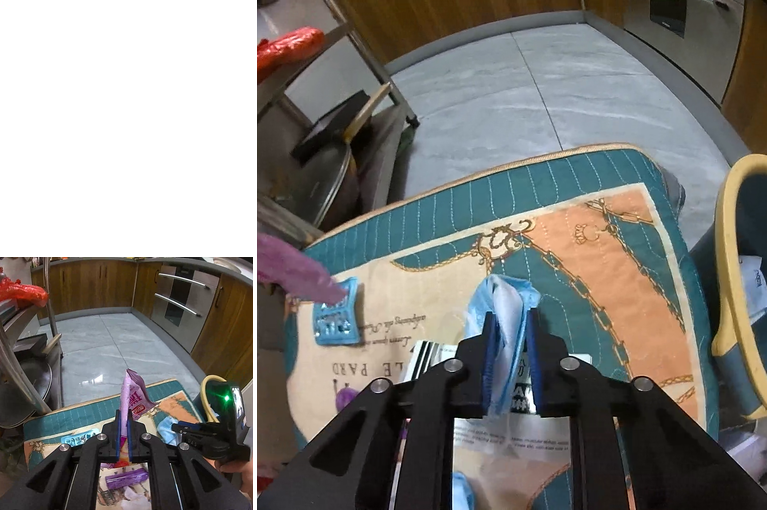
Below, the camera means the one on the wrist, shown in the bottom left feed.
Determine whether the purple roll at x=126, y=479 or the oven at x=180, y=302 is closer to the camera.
purple roll

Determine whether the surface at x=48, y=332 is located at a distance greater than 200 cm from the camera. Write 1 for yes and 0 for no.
0

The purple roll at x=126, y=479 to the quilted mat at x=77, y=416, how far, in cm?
18.8

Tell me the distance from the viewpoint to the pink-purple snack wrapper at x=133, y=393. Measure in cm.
12.1

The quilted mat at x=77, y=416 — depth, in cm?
27.6

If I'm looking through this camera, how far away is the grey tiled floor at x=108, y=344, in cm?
88.9

